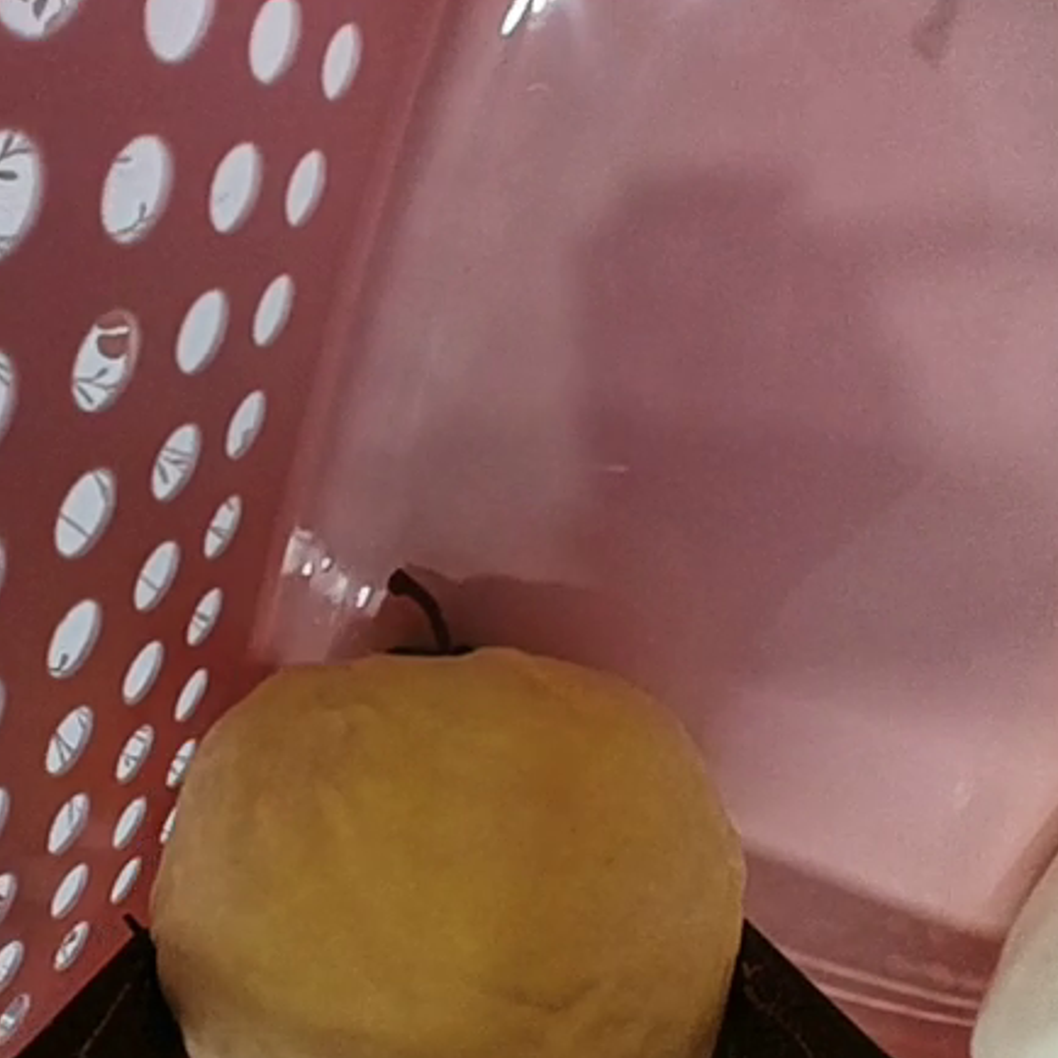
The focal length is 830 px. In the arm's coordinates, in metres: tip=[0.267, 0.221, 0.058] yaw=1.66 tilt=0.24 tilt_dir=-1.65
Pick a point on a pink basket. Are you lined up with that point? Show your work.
Pink basket: pixel (713, 310)
Spot straight below the gripper: (506, 754)
Error right in the image ≈ 0.027 m
Error up in the image ≈ 0.072 m
Image right, in the arm's axes = (cos(yaw), sin(yaw)) = (cos(1.66), sin(1.66)) = (-0.089, 0.996)
Image up, in the arm's axes = (-sin(yaw), cos(yaw)) = (-0.996, -0.089)
Move = error right × image right + error up × image up = 0.027 × (-0.089, 0.996) + 0.072 × (-0.996, -0.089) = (-0.074, 0.020) m
Target = tip + move = (0.267, 0.221) + (-0.074, 0.020) = (0.193, 0.241) m
Length of the move = √((-0.074)² + 0.020²) = 0.077 m
Lined up (within 0.02 m)? 0.077 ≥ 0.02, so no
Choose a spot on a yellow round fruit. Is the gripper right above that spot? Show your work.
Yellow round fruit: pixel (447, 895)
Spot straight below the gripper: (506, 754)
Error right in the image ≈ 0.003 m
Error up in the image ≈ 0.027 m, ignoring height (the point only appears below the landing spot because of the viewpoint)
Image right, in the arm's axes = (cos(yaw), sin(yaw)) = (cos(1.66), sin(1.66)) = (-0.089, 0.996)
Image up, in the arm's axes = (-sin(yaw), cos(yaw)) = (-0.996, -0.089)
Move = error right × image right + error up × image up = 0.003 × (-0.089, 0.996) + 0.027 × (-0.996, -0.089) = (-0.027, 0.001) m
Target = tip + move = (0.267, 0.221) + (-0.027, 0.001) = (0.240, 0.222) m
Length of the move = √((-0.027)² + 0.001²) = 0.027 m
Lined up (within 0.02 m)? 0.027 ≥ 0.02, so no
